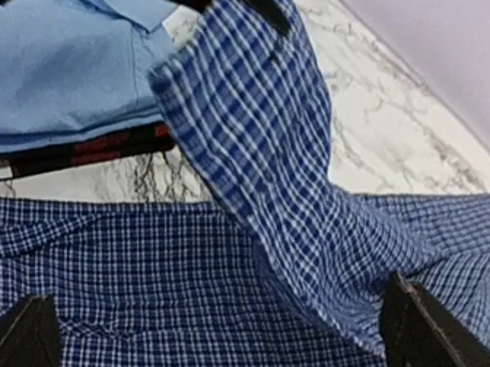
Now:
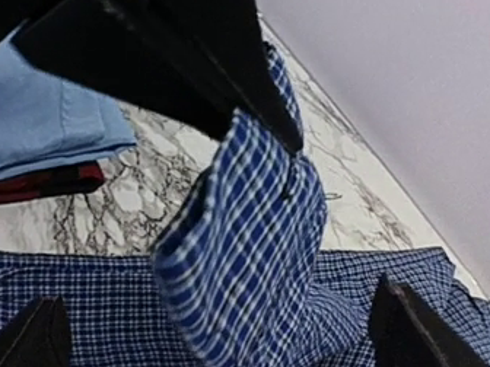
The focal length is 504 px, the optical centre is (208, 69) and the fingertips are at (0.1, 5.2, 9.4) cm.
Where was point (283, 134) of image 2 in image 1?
[268, 14]
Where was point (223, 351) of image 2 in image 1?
[227, 178]
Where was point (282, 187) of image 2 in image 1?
[269, 52]
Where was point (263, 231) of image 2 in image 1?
[256, 85]
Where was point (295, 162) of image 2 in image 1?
[284, 38]
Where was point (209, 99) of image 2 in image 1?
out of view
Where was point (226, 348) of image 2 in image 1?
[230, 175]
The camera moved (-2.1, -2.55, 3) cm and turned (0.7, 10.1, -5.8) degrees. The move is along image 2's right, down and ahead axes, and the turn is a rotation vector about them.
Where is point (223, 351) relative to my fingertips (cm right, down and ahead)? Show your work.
Same point in image 1: (227, 178)
Lens distortion: too large to triangulate
Depth by eye: about 8.9 cm
Right of the camera: about 0.3 cm
Down from the camera: about 5.6 cm
From the fingertips = (right, down, depth) - fingertips = (0.3, 5.6, 8.9) - (0.1, 5.2, 9.4) = (0.2, 0.4, -0.5) cm
Would the fingertips close on that exact spot? yes
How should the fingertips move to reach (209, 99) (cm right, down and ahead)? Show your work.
Same point in image 1: out of view, so can't triangulate
Depth by eye: about 10.8 cm
Right of the camera = (x - centre x) * depth / focal length = (209 - 208) * 10.8 / 504 = 0.0 cm
Down from the camera = (y - centre y) * depth / focal length = (99 - 69) * 10.8 / 504 = 0.6 cm
From the fingertips = (right, down, depth) - fingertips = (0.0, 0.6, 10.8) - (0.1, 5.2, 9.4) = (-0.1, -4.6, 1.4) cm
Would the fingertips close on that exact spot? no
